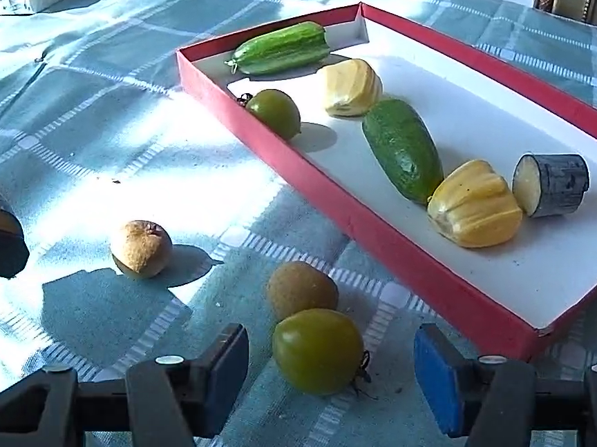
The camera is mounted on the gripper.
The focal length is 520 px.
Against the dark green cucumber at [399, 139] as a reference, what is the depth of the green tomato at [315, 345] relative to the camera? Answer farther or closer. closer
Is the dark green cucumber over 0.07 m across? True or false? false
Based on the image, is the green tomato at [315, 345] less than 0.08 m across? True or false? true
